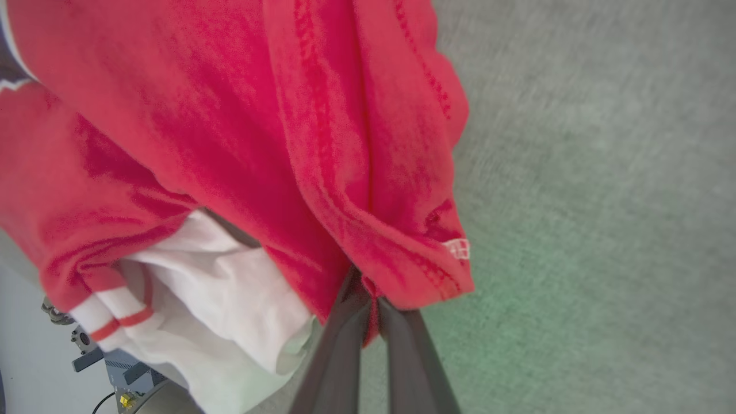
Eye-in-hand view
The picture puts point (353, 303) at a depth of 7.4 cm.
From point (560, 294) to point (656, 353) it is 4.0 cm.
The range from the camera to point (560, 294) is 9.2 cm.
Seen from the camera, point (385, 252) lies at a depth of 7.7 cm.
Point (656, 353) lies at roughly 9.1 cm from the camera.
